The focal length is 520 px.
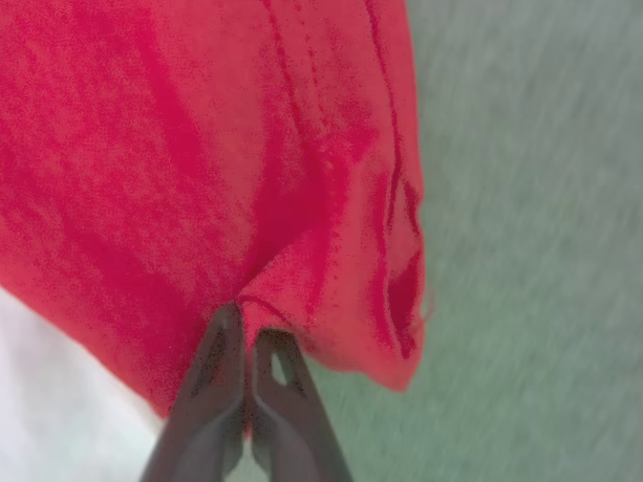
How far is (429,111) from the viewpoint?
0.392ft

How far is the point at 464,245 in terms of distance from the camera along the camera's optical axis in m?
0.127

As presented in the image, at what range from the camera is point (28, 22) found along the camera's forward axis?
0.095m

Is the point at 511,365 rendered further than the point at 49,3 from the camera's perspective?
Yes

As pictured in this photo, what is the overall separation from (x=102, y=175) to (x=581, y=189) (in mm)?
108

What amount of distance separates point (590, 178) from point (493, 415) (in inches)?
2.45

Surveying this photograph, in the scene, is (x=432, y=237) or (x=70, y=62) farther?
(x=432, y=237)

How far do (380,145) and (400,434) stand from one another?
7.8cm

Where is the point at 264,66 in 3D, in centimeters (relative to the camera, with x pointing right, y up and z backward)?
(-1.2, 3.5, -10.4)

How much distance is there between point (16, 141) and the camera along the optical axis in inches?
3.82

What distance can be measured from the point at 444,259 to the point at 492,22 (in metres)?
0.054

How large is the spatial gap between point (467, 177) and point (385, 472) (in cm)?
7.9

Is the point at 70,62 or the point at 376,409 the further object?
the point at 376,409

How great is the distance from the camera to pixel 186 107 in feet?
0.337

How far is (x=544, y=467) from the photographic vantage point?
0.145 metres

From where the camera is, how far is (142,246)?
4.03 inches

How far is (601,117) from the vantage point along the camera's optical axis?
126mm

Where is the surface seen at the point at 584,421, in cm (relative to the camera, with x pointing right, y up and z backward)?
(6.6, -4.6, -14.3)

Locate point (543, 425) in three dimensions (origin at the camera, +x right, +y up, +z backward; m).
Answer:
(0.055, -0.047, -0.142)

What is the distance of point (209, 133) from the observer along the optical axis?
10.4cm

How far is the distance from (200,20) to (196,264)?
5.0cm
